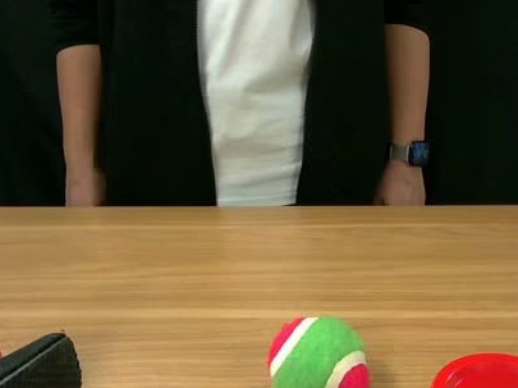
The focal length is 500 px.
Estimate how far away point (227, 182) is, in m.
0.687
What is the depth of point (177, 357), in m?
0.385
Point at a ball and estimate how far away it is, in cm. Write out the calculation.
Position in the image: (320, 379)
Edges: (271, 373), (366, 365)
Span in pixels = √((366 - 271)² + (373 - 365)²) = 95 px
Actual span ≈ 6.0 cm
Depth = focal length × actual span / span in pixels = 500 × 6.0 / 95 = 31.6 cm
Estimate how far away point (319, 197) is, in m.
0.696
